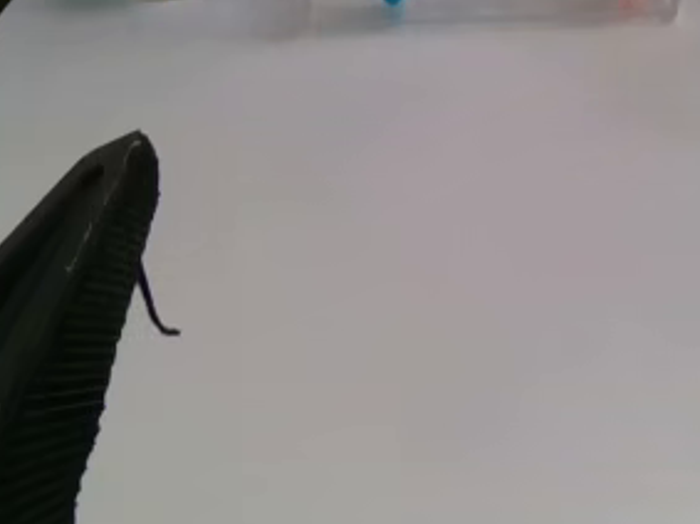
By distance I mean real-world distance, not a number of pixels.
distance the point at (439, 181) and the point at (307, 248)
73 millimeters

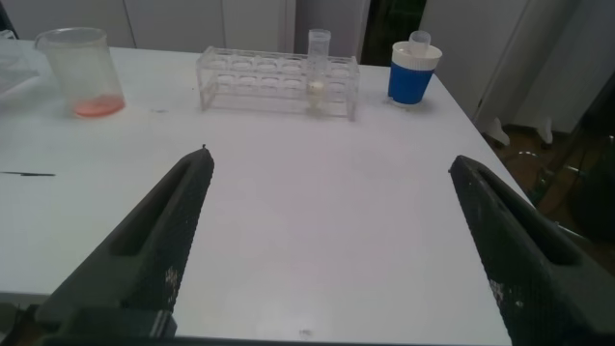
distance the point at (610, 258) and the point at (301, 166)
1461 millimeters

